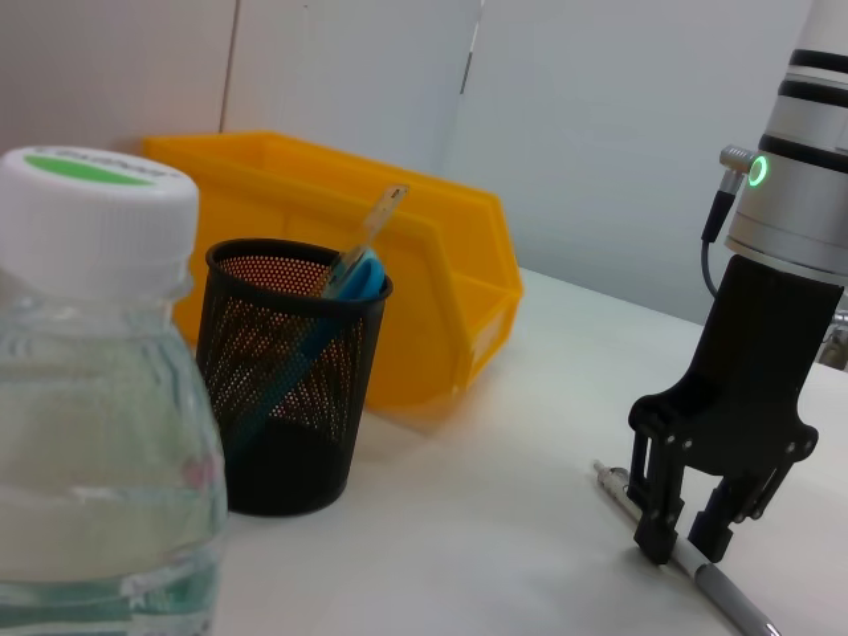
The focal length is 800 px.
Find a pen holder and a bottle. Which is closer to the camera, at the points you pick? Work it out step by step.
Pen holder: pixel (263, 305), depth ≈ 32.1 cm
Bottle: pixel (107, 255), depth ≈ 12.5 cm
Depths: 12.5 < 32.1
Answer: bottle
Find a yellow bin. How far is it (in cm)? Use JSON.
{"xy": [269, 184], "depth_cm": 45.3}
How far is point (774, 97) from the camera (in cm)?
83.3
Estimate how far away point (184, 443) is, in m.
0.147
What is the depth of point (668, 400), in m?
0.349
